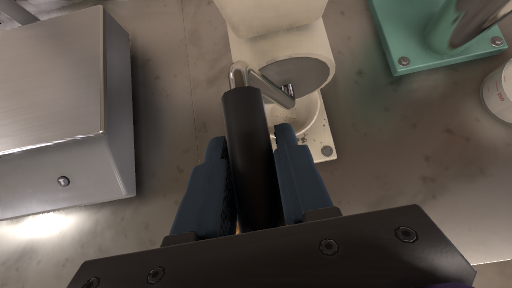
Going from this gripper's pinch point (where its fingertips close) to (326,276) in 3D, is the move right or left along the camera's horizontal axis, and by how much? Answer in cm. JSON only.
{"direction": "right", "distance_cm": 1.6}

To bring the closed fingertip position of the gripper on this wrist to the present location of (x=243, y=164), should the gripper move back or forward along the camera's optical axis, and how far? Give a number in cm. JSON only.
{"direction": "back", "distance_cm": 3.4}

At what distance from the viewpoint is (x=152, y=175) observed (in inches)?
17.12

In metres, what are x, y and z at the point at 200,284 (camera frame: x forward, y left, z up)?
(0.056, 0.013, -0.032)

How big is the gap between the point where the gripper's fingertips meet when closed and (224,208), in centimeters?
5.0

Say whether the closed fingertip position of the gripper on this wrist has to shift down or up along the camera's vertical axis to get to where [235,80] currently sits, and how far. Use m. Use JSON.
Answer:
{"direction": "up", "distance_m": 0.039}

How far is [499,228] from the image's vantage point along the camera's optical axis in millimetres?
344

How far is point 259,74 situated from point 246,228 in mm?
95

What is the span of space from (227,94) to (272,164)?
4.5cm

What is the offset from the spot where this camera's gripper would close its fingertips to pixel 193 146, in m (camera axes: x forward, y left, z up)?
(0.283, 0.111, -0.001)

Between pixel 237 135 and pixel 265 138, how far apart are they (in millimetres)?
14

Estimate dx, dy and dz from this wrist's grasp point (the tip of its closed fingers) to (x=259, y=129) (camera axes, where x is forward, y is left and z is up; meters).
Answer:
(-0.029, -0.003, 0.011)

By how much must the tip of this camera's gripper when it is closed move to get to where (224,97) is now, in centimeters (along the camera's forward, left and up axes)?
(-2.1, 1.6, 2.9)

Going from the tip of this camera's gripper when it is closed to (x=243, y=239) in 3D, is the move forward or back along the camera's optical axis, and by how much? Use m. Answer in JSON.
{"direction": "back", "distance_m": 0.089}

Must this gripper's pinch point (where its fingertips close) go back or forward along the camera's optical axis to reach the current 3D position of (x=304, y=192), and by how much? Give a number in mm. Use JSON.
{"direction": "back", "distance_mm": 65}

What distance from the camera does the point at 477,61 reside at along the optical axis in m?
0.403

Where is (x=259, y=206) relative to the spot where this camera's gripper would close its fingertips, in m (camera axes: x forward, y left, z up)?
(-0.040, -0.003, -0.026)

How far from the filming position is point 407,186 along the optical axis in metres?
0.373

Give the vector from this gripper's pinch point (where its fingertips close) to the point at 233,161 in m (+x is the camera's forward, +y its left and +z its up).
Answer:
(-0.029, 0.010, -0.006)

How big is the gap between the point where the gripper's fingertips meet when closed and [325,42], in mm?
114
